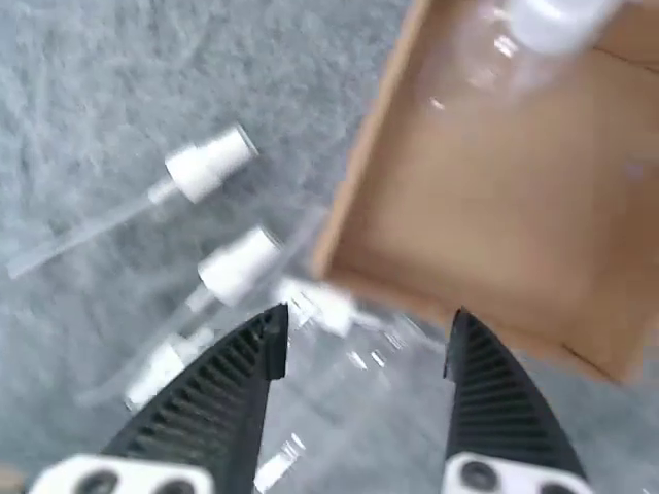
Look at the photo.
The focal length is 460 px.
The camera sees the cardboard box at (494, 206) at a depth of 290 mm.
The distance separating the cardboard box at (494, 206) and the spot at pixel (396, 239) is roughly 64 mm.
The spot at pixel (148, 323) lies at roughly 282 mm from the camera.
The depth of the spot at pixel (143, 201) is 276 mm.
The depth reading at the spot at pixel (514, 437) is 86 mm.
